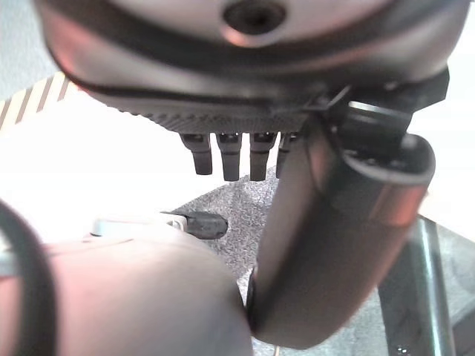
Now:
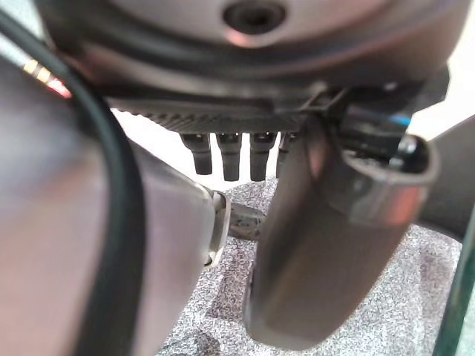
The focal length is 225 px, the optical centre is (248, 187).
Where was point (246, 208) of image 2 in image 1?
[208, 214]
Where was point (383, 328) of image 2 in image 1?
hidden
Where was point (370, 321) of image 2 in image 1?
hidden
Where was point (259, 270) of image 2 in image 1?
on the gripper
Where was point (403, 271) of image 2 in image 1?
hidden
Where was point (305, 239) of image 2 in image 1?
on the gripper
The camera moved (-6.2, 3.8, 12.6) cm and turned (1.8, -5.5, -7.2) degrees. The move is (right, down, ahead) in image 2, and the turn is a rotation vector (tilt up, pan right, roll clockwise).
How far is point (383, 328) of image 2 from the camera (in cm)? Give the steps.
Match in image 1: hidden, so can't triangulate
Depth by eye: about 46.9 cm
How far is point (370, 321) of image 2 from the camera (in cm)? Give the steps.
Match in image 1: hidden, so can't triangulate
Depth by eye: about 46.9 cm
